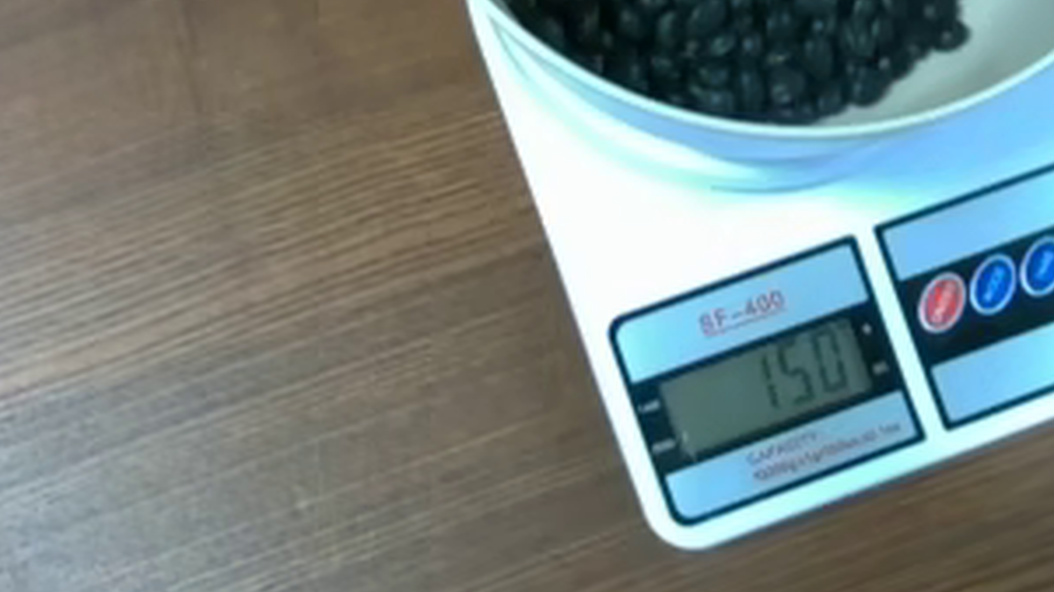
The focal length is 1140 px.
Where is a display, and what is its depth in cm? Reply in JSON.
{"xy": [800, 376], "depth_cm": 28.9}
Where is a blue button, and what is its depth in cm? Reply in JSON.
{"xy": [1048, 257], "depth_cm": 29.5}
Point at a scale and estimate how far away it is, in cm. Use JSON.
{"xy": [852, 313], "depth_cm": 29.1}
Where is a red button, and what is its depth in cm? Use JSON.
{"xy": [947, 292], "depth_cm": 29.3}
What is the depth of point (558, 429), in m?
0.304
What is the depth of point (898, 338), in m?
0.292
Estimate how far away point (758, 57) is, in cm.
26.7
